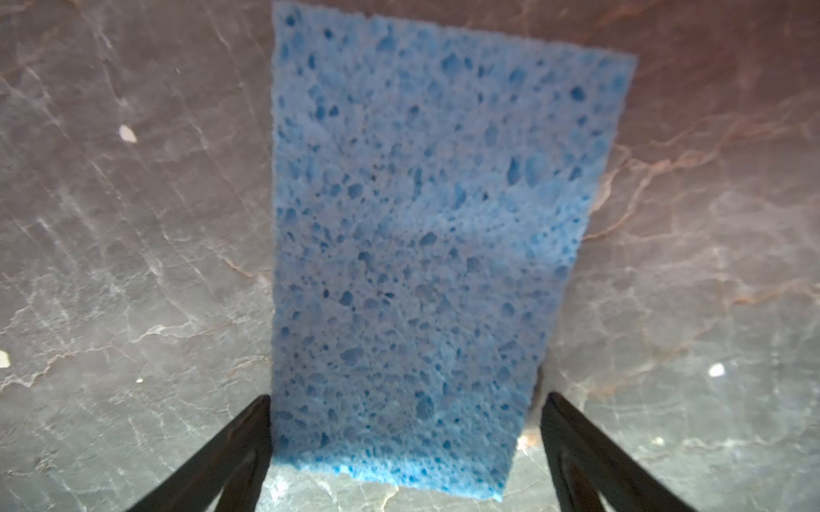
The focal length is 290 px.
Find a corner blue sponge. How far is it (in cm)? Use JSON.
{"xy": [442, 134], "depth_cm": 6.4}
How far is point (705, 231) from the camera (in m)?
0.083
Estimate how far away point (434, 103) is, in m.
0.063
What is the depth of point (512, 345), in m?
0.078
